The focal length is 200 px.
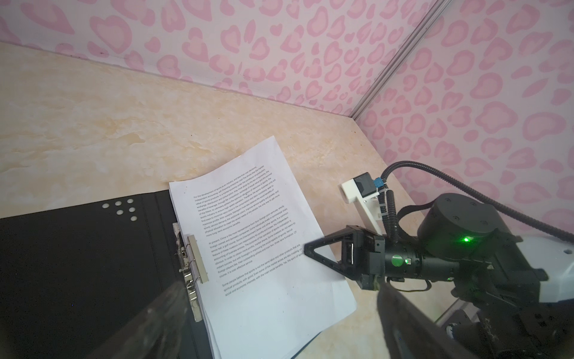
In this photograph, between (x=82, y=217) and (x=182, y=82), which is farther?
(x=182, y=82)

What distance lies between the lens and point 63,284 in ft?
0.758

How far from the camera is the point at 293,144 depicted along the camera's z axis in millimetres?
605

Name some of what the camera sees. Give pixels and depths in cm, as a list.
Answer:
- metal clip [192,267]: 29.1 cm

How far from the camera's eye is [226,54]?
22.67 inches

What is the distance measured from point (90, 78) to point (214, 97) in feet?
0.851

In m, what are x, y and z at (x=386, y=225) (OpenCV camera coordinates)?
(0.156, 0.064, 0.295)

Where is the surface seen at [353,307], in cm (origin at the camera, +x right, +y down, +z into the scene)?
(11.9, 19.3, 32.4)

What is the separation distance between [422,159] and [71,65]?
3.450ft

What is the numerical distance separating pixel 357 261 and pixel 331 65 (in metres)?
0.675

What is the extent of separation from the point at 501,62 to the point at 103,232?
3.371ft

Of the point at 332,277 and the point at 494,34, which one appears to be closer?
the point at 332,277

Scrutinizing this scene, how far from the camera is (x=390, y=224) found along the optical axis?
287 mm

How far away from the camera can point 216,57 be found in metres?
0.574

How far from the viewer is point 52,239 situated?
0.249 meters

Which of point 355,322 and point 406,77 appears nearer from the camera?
point 355,322

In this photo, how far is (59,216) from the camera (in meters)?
0.265

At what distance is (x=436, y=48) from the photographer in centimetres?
71.8
